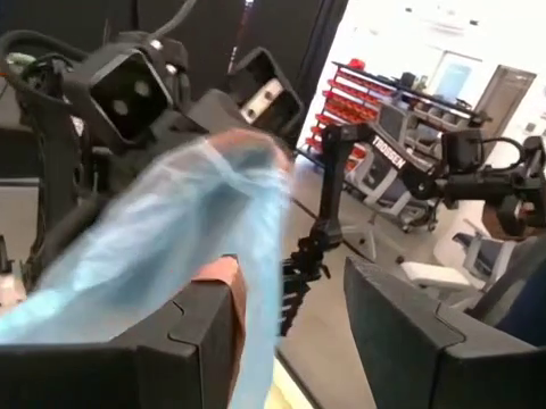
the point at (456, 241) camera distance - 8.9 ft
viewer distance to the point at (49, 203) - 1.7 ft
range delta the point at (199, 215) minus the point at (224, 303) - 0.4 ft
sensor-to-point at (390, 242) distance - 10.4 ft
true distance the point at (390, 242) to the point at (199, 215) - 10.5 ft
